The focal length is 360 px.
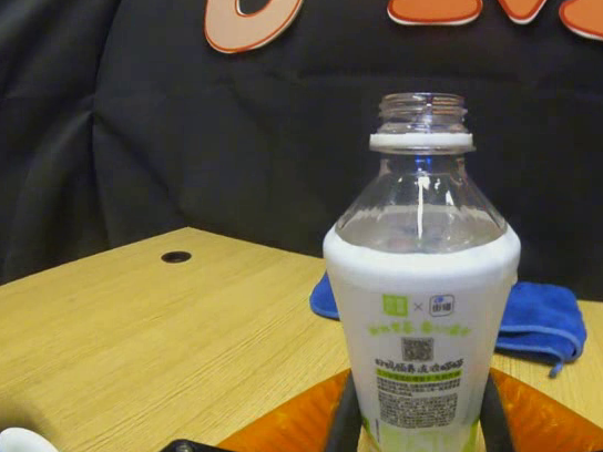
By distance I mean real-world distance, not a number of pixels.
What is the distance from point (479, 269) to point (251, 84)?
51.3 cm

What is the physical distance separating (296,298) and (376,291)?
1.166 ft

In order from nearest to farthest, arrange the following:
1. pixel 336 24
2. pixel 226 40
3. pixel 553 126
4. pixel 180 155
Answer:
1. pixel 553 126
2. pixel 336 24
3. pixel 226 40
4. pixel 180 155

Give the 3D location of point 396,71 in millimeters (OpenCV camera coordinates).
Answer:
(97, -202, 361)

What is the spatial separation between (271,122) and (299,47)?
0.13m

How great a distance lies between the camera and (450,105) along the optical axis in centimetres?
8.5

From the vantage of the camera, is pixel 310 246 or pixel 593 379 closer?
pixel 593 379

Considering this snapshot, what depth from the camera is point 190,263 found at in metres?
0.55

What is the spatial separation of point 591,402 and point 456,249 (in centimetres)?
26.8

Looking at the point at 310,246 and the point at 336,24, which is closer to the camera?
the point at 336,24

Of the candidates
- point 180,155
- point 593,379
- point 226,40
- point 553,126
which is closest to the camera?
point 593,379

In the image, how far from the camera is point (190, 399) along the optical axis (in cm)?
26.4

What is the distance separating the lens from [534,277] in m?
0.35

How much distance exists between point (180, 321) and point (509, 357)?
0.36m

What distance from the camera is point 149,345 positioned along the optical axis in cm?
34.6

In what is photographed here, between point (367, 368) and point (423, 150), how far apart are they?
0.07 meters

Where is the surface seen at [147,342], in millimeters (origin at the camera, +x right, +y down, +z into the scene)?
(-181, 140, 349)

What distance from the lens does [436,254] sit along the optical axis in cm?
7.8

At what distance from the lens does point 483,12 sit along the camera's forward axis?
0.891ft

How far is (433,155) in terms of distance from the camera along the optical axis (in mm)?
86

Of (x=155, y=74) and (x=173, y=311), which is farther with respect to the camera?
(x=155, y=74)

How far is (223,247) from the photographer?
0.60 meters

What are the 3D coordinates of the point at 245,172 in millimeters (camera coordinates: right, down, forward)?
(-94, -96, 566)
